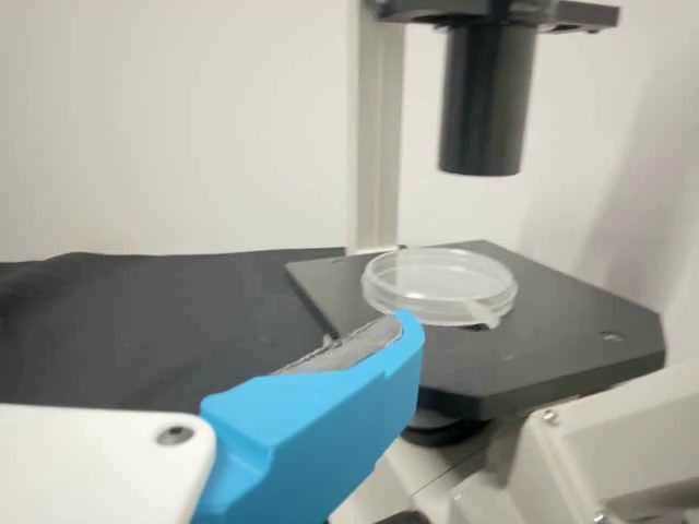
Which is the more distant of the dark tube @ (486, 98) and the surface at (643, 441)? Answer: dark tube @ (486, 98)
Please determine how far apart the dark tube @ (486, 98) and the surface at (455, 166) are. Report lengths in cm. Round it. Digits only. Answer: 4
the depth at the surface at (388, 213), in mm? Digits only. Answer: 400
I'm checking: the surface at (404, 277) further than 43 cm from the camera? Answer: nope
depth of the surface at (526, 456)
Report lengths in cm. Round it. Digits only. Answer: 21
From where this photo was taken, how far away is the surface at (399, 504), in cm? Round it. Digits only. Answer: 27
